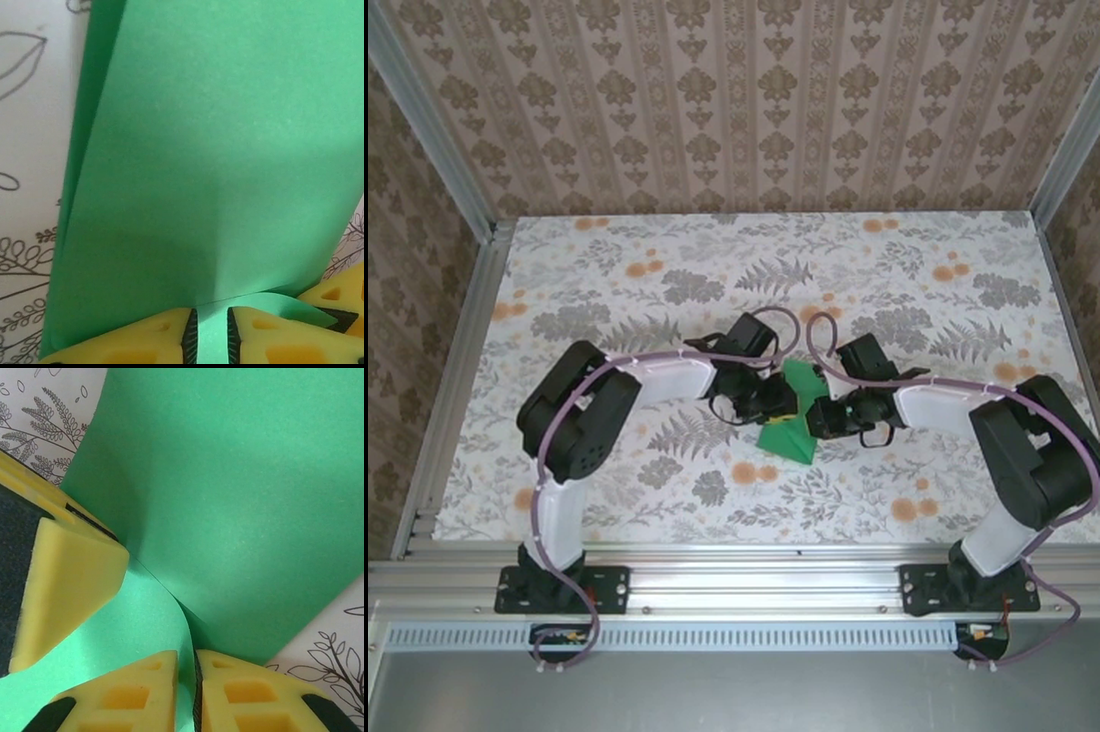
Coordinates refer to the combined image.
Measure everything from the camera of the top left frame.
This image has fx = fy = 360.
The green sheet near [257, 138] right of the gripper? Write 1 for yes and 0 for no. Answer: 1
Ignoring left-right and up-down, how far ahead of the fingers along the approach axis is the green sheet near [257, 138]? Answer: 0.010 m.
